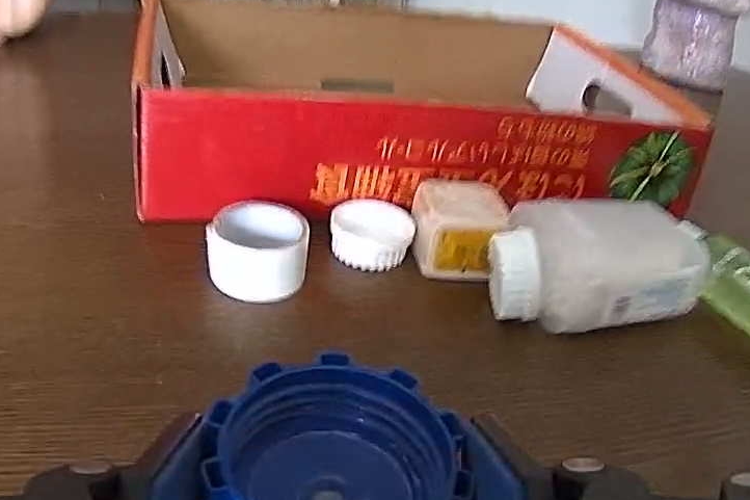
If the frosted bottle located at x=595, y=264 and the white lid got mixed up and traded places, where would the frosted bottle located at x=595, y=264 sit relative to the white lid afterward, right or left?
left
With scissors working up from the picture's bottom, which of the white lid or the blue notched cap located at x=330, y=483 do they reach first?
the blue notched cap
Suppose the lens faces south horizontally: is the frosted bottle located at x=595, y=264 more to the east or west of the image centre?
west
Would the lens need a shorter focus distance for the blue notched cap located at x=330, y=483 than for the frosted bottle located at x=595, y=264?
yes
